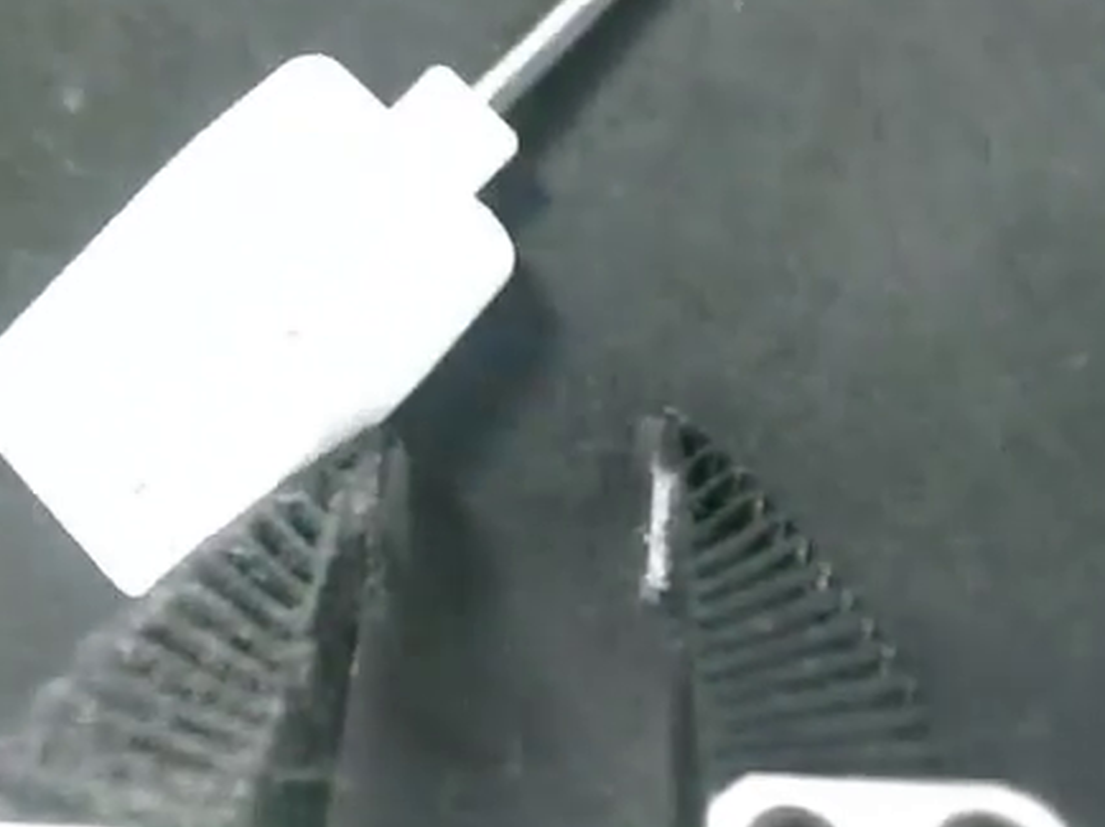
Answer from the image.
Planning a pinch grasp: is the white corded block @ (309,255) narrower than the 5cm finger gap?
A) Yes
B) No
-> A
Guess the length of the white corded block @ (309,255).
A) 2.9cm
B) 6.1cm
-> B
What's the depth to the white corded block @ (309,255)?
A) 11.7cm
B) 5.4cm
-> A
